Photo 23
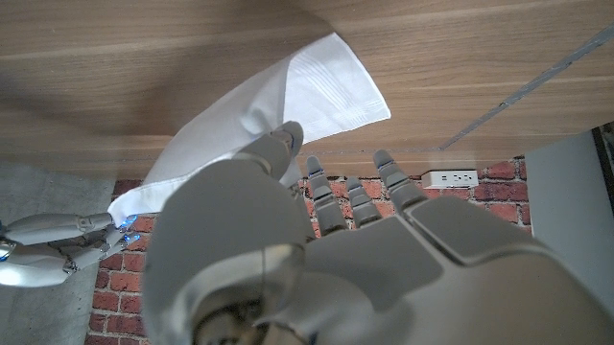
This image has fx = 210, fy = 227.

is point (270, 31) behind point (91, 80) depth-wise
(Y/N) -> N
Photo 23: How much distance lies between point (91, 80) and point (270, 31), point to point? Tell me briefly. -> roughly 0.256 m
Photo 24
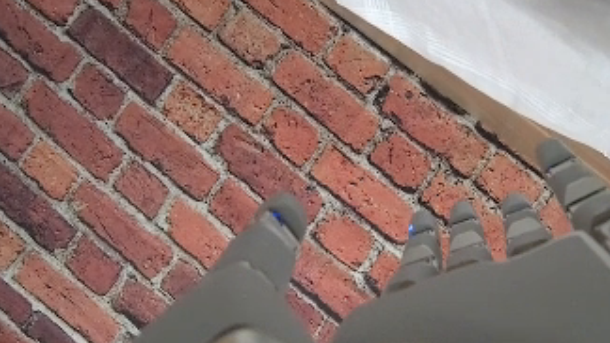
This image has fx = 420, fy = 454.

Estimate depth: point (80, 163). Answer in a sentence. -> It's about 0.750 m away.
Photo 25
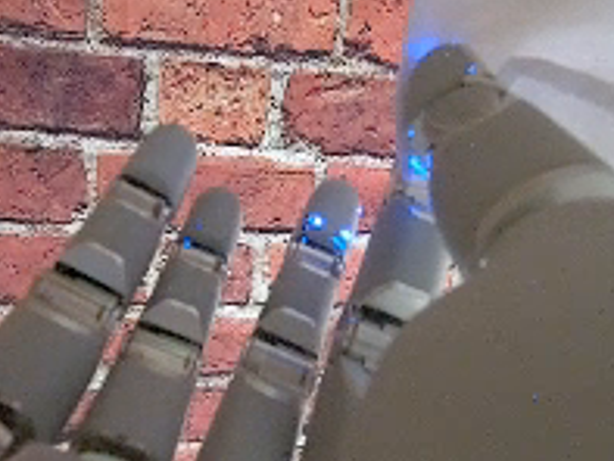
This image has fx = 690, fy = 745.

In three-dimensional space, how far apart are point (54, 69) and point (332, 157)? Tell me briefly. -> Approximately 0.227 m.
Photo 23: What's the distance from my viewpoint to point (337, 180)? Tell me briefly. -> Around 0.792 m.
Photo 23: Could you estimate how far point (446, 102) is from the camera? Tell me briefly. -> 0.314 m.
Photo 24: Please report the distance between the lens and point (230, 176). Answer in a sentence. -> The camera is 0.683 m from point (230, 176).
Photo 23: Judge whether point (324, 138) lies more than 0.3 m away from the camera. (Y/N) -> Y
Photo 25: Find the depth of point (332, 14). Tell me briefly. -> Around 0.565 m.
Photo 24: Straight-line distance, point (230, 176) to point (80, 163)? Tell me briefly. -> Estimated: 0.242 m.
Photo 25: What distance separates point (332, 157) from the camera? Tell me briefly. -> Roughly 0.600 m.
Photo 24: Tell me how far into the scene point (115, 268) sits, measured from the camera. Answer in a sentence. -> It's 0.740 m away.
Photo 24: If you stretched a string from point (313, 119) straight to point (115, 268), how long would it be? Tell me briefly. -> Around 0.377 m.
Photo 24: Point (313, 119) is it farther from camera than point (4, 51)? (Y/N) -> N
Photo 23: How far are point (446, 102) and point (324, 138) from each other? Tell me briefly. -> roughly 0.215 m
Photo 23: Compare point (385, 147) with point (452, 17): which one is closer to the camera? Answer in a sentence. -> It's point (452, 17).
